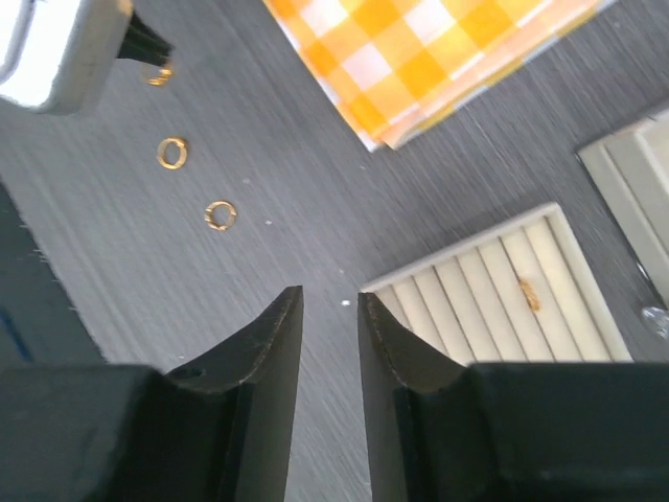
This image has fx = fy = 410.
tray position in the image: x=491, y=304
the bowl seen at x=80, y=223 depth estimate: Bowl not visible
